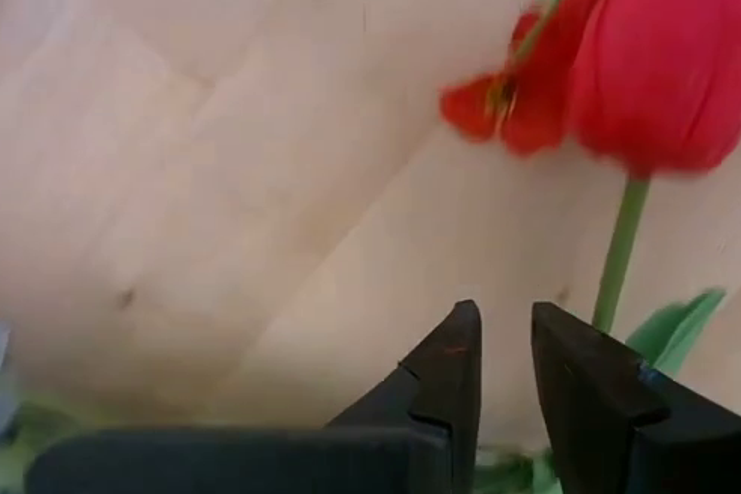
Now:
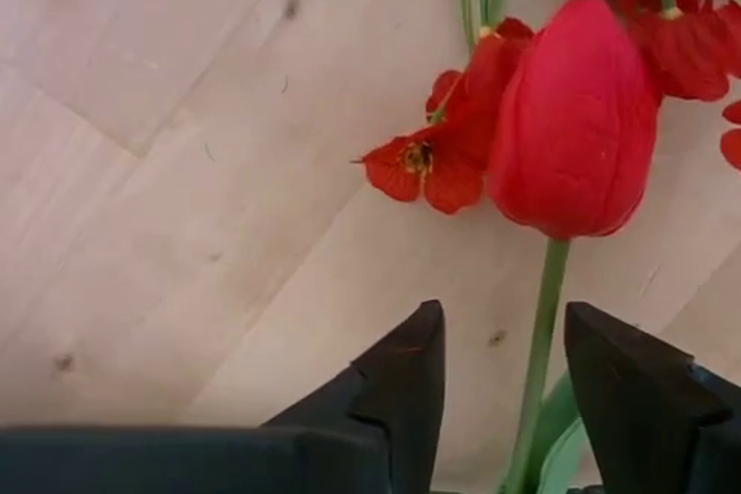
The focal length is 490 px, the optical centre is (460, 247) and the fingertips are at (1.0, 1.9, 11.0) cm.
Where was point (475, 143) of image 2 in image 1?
[559, 82]
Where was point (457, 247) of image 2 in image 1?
[528, 197]
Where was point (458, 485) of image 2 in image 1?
[511, 439]
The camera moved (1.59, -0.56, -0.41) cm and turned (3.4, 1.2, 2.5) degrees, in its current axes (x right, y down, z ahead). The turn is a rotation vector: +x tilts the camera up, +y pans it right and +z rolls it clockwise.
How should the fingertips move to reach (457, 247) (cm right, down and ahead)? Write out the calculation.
Same point in image 1: (528, 197)
Lens distortion: small
Corrected for the turn = (528, 197) rotated by (-3.4, -1.2, -2.5) degrees = (516, 224)
Parallax in x = 516 - 457 = 59 px
Pixels from centre = 516 - 460 = 56 px
Depth = (focal length * move right - pixels from centre * move ahead) / parallax = (490 * 1.59 - 56 * (-0.41)) / 59 = (779.1 - (-22.96)) / 59 = 802.06 / 59 = 13.6 cm
Right of the camera = (x - centre x) * depth / focal length = (457 - 460) * 13.6 / 490 = -0.1 cm
Down from the camera = (y - centre y) * depth / focal length = (247 - 247) * 13.6 / 490 = 0.0 cm
Offset = (right, down, depth) - fingertips = (-0.1, 0.0, 13.6) - (1.0, 1.9, 11.0) = (-1.1, -1.9, 2.6) cm
Between the fingers? no
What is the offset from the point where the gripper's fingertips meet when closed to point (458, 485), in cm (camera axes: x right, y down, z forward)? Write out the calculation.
Same point in image 1: (511, 439)
Lens distortion: small
Corrected for the turn = (511, 439) rotated by (-3.4, -1.2, -2.5) degrees = (511, 471)
Parallax in x = 511 - 458 = 53 px
Pixels from centre = 511 - 460 = 51 px
Depth = (focal length * move right - pixels from centre * move ahead) / parallax = (490 * 1.59 - 51 * (-0.41)) / 53 = (779.1 - (-20.91)) / 53 = 800.01 / 53 = 15.1 cm
Right of the camera = (x - centre x) * depth / focal length = (458 - 460) * 15.1 / 490 = -0.1 cm
Down from the camera = (y - centre y) * depth / focal length = (485 - 247) * 15.1 / 490 = 7.3 cm
Offset = (right, down, depth) - fingertips = (-0.1, 7.3, 15.1) - (1.0, 1.9, 11.0) = (-1.1, 5.4, 4.1) cm
Between the fingers? no
